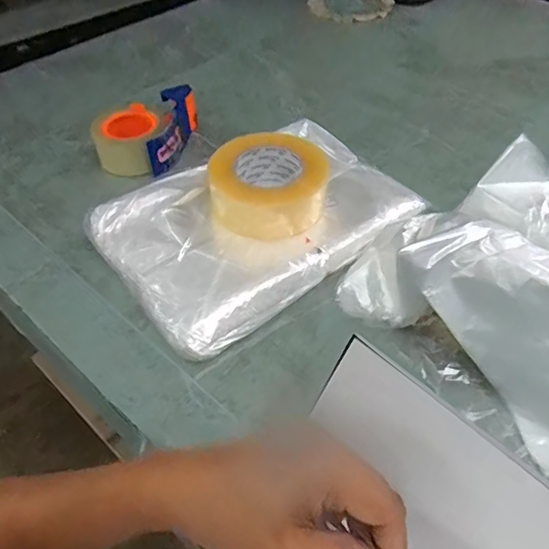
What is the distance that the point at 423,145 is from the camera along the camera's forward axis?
2.403 feet

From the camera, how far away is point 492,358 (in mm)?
424

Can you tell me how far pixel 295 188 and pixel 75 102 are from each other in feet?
2.245

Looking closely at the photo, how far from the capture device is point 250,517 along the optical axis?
21.0 cm

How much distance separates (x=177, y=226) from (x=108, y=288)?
0.103m

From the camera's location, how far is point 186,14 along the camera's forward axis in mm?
1070

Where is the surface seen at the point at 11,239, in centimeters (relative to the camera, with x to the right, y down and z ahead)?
(-34.9, -4.6, 64.4)

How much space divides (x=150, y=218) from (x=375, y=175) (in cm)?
28.1

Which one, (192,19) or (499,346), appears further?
(192,19)

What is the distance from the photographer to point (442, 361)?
0.464m

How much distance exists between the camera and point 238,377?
46.1 cm

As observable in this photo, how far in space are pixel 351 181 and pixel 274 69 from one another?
1.414ft

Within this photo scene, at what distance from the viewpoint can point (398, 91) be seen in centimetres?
84.2

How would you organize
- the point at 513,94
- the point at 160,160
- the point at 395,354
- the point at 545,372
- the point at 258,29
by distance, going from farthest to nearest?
the point at 258,29
the point at 513,94
the point at 160,160
the point at 395,354
the point at 545,372

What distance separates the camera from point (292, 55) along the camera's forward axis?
0.960 metres

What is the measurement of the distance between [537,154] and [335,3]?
2.752 feet

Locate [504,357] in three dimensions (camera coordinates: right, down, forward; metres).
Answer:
(0.198, 0.071, 0.418)

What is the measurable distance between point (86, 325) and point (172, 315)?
0.128m

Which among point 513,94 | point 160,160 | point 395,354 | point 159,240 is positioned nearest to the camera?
point 395,354

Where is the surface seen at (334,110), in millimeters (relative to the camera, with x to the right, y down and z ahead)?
(99, -271, 803)

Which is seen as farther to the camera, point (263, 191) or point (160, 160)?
point (160, 160)

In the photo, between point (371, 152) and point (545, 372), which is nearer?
point (545, 372)

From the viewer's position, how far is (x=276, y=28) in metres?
1.041
